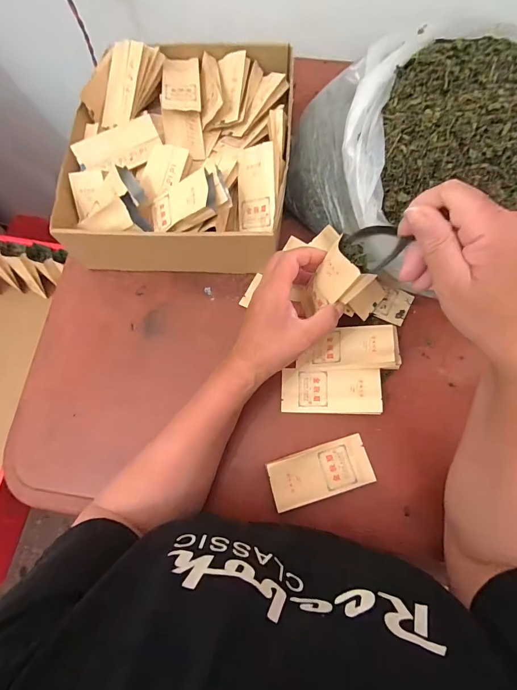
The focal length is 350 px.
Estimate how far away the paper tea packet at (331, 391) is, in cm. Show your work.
Edges: (281, 390), (382, 392)
Physical size: about 11.5 cm
Size in pixels = sqrt((382 - 281)^2 + (392 - 390)^2) = 101 px
Depth = focal length * physical size / size in pixels = 350 * 11.5 / 101 = 39.9 cm
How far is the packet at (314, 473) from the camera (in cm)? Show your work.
Edges: (271, 489), (368, 456)
Physical size: about 10.8 cm
Size in pixels = sqrt((368 - 271)^2 + (489 - 456)^2) = 102 px
Depth = focal length * physical size / size in pixels = 350 * 10.8 / 102 = 37.1 cm
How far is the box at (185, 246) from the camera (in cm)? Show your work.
Edges: (63, 158), (289, 158)
Physical size: about 30.9 cm
Size in pixels = 289 - 63 = 226 px
Depth = focal length * physical size / size in pixels = 350 * 30.9 / 226 = 47.9 cm
